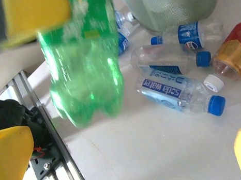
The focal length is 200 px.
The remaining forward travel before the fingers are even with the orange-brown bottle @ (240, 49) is 246 millimeters.
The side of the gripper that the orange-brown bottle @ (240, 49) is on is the right.
